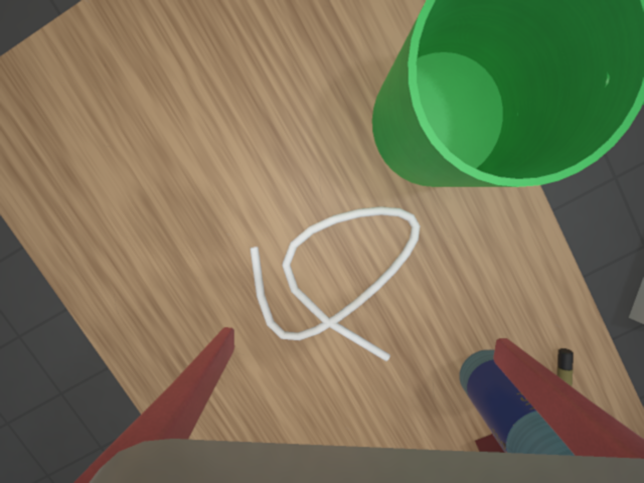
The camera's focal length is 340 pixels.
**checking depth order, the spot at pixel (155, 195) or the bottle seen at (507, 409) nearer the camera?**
The bottle seen at (507, 409)

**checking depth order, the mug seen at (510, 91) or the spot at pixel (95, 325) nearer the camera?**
The mug seen at (510, 91)

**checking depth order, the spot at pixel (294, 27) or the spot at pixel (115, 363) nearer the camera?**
The spot at pixel (294, 27)

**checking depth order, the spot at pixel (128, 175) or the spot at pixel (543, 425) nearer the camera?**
The spot at pixel (543, 425)

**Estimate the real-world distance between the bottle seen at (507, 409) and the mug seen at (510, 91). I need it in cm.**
19.4 cm

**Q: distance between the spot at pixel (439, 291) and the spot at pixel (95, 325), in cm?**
26.5 cm

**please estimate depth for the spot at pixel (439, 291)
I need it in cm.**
25.0 cm

